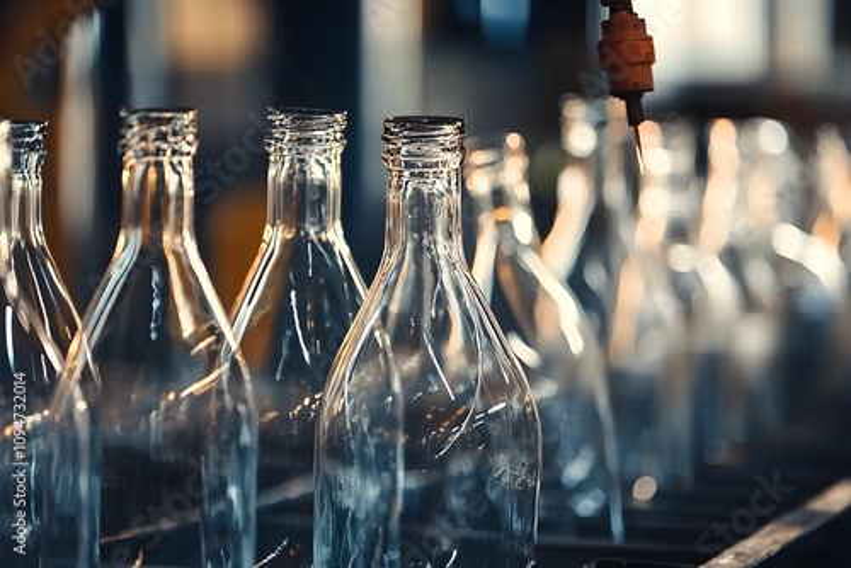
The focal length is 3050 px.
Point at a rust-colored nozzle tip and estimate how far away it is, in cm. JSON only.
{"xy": [627, 60], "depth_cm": 110.3}
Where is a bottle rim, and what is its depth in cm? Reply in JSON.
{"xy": [424, 142], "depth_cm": 106.4}
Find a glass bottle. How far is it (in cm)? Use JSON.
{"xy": [547, 344], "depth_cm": 158.2}
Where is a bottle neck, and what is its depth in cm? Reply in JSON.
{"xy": [159, 176], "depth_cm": 110.3}
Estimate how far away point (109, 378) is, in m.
1.12
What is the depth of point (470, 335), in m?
1.10
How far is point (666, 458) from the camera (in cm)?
181.5
